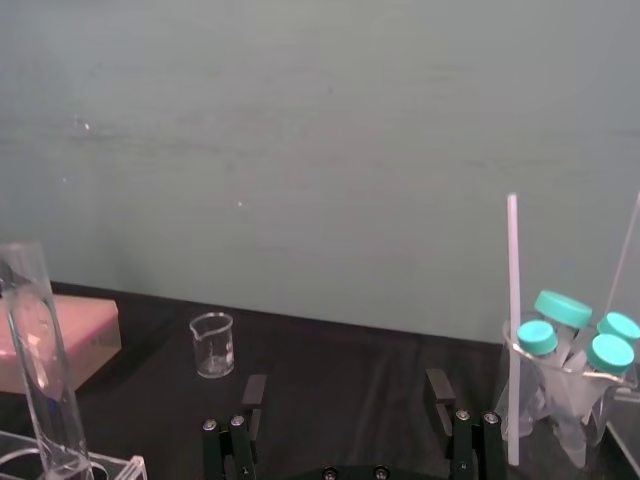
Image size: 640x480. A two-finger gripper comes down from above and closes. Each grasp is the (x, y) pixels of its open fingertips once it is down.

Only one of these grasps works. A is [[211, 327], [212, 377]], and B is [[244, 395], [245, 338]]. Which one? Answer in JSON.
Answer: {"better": "A", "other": "slips"}

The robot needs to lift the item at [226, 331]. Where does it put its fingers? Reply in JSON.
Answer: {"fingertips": [[182, 355], [246, 344]]}

